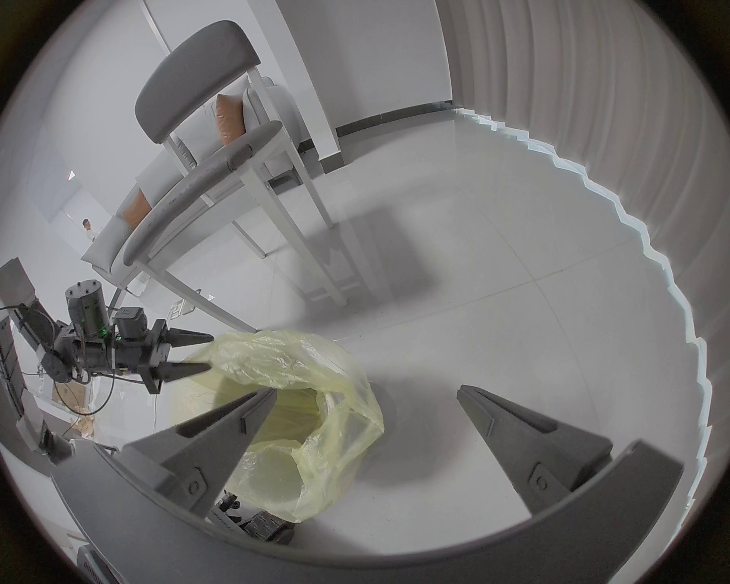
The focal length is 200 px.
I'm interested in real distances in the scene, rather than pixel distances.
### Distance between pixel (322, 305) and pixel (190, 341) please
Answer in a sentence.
Measured in 3D, the distance from pixel (322, 305) to pixel (190, 341) is 0.370 metres.

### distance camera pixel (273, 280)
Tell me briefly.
The camera depth at pixel (273, 280) is 0.705 metres.

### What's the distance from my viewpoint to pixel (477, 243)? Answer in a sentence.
As far as I can tell, pixel (477, 243) is 0.533 metres from the camera.

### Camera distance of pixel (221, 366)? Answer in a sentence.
The estimated depth of pixel (221, 366) from the camera is 0.207 metres.

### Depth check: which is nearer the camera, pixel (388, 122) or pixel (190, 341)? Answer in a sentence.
Measured from the camera, the closer of pixel (388, 122) and pixel (190, 341) is pixel (190, 341).

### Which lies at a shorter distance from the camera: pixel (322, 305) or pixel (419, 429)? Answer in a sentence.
In the comparison between pixel (322, 305) and pixel (419, 429), the closer to the camera is pixel (419, 429).

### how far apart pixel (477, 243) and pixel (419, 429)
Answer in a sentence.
Taking depth into account, pixel (477, 243) and pixel (419, 429) are 0.518 metres apart.

